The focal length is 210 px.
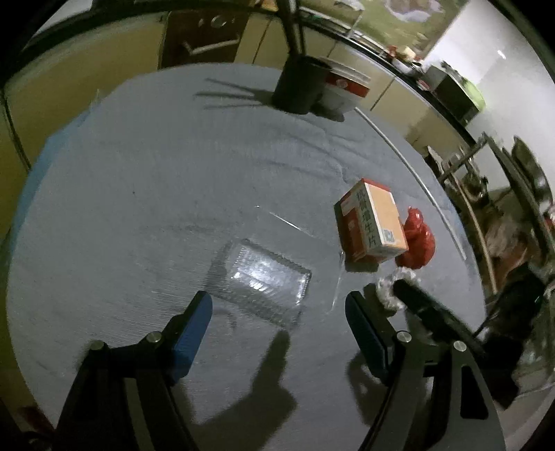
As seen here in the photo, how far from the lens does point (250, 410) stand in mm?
122

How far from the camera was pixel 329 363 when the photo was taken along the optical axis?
0.525 ft

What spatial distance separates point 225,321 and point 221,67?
0.504 m

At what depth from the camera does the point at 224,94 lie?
295mm

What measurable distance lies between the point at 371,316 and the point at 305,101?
356 millimetres

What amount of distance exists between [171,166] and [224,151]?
0.214 ft

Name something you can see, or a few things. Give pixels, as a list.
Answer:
- clear plastic tray (267,278)

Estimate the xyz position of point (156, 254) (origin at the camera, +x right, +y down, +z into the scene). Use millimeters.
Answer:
(-97, 14, 153)

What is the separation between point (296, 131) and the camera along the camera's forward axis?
302mm

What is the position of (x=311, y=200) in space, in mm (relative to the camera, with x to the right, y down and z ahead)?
(39, -43, 239)

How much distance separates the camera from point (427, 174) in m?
0.458

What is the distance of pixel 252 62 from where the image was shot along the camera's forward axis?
1.044 metres

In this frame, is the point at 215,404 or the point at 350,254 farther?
the point at 350,254

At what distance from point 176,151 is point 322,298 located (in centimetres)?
21.8

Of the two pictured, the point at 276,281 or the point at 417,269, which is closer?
the point at 276,281

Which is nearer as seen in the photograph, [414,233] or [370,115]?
[414,233]

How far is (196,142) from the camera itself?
8.72 inches

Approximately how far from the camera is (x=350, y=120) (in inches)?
16.03
